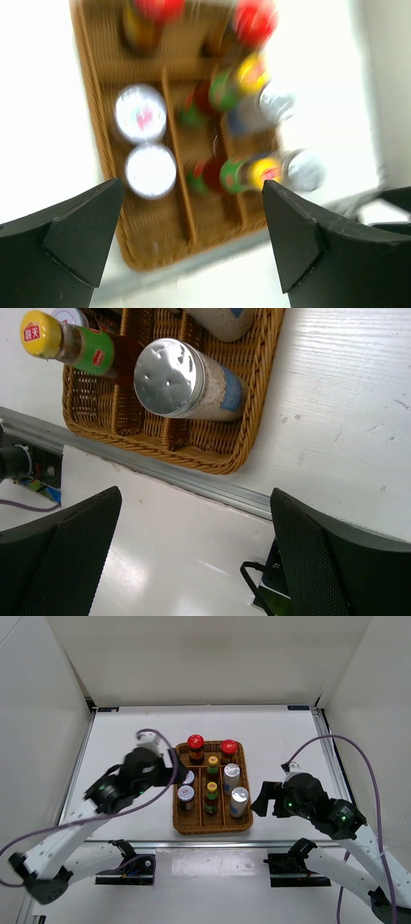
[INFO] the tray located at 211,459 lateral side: right
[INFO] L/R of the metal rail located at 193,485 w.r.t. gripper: left
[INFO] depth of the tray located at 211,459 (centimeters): 29.9
